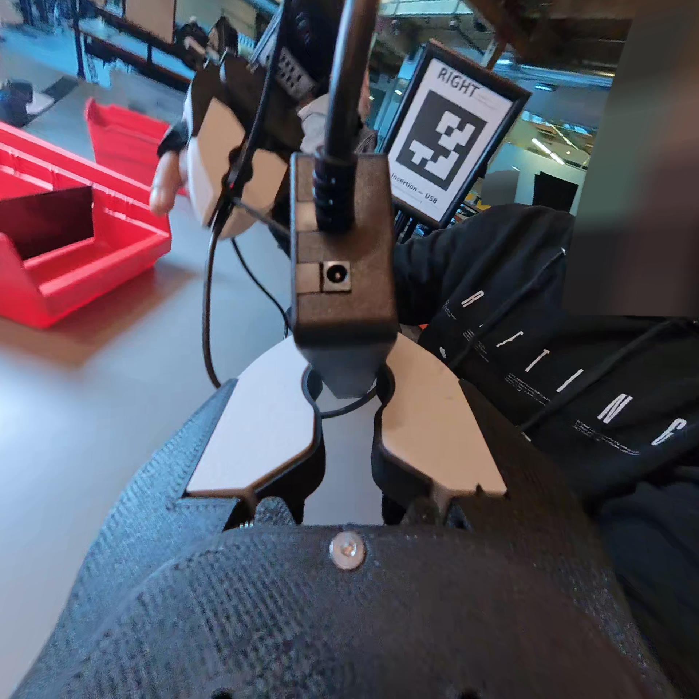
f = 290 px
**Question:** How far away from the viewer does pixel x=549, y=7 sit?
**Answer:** approximately 387.7 centimetres

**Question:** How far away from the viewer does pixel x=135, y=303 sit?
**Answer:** approximately 37.3 centimetres

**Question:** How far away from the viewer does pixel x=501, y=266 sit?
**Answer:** approximately 41.2 centimetres

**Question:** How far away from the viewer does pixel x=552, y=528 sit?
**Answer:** approximately 5.7 centimetres

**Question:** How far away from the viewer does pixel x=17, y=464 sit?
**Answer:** approximately 21.4 centimetres

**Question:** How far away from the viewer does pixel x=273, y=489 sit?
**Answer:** approximately 6.5 centimetres

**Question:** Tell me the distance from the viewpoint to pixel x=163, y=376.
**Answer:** approximately 31.2 centimetres

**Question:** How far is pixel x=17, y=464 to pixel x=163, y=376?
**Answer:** approximately 12.0 centimetres

